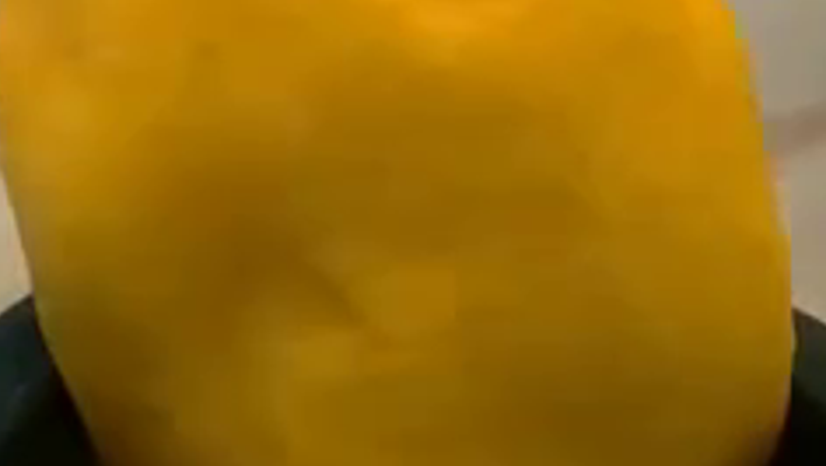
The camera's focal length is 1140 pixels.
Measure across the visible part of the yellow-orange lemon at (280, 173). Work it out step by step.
True size ≈ 5.1 cm
Edge pixels: (21, 238), (748, 57)
Size in the image = √((748 - 21)² + (238 - 57)²) = 749 px
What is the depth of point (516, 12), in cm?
6.8
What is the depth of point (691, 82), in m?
0.072
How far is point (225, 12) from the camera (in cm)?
6.9
